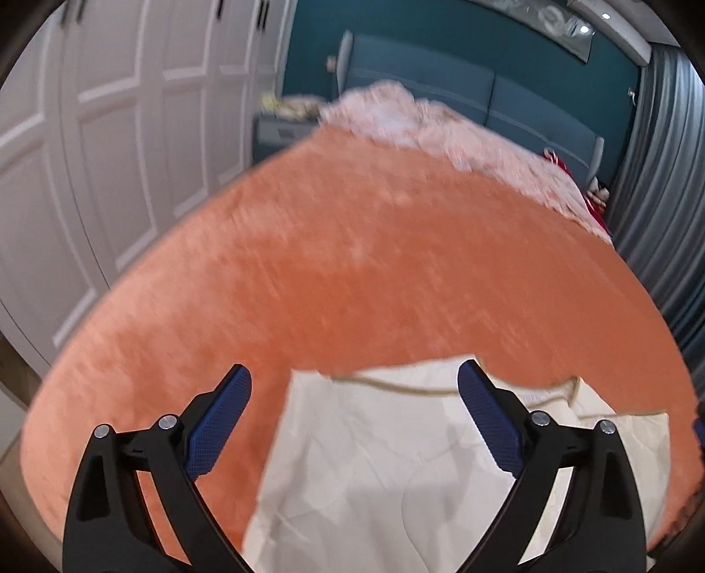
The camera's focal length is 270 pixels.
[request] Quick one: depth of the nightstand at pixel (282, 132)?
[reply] 1.447 m.
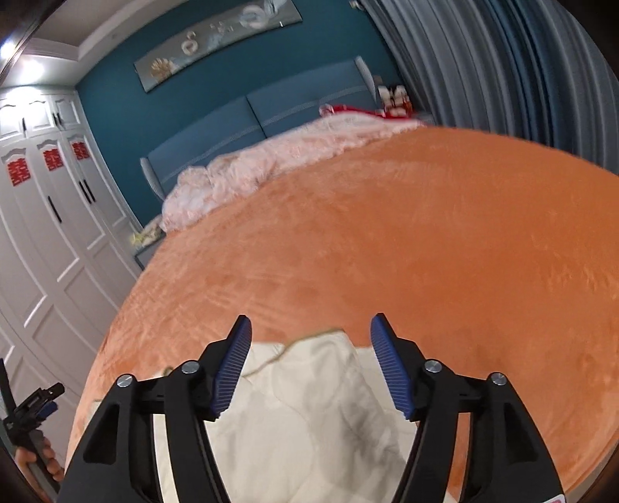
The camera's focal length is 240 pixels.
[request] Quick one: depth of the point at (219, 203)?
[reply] 1.272 m.
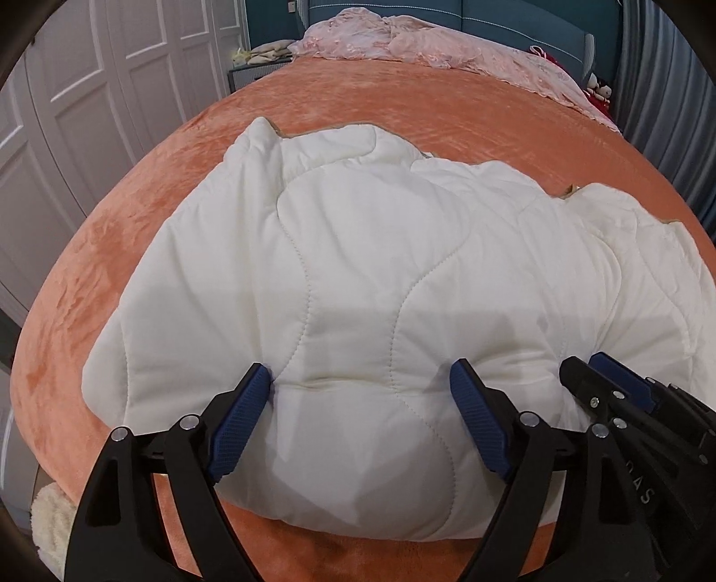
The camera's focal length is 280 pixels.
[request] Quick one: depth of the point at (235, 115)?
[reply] 0.399 m.
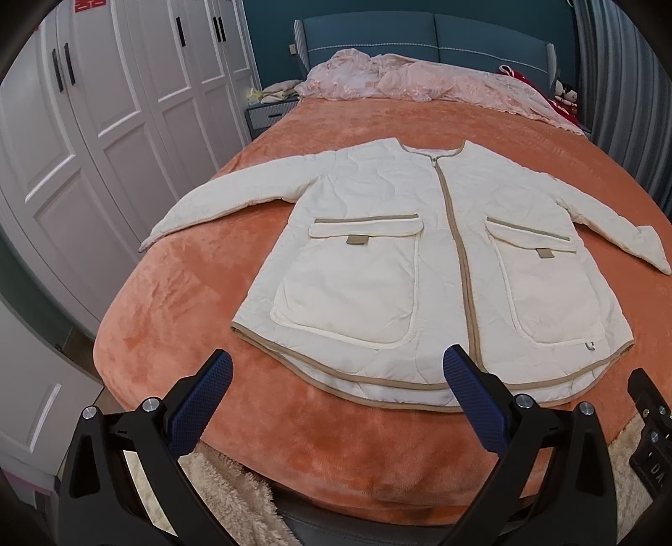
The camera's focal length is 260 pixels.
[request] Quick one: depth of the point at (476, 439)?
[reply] 0.172 m.
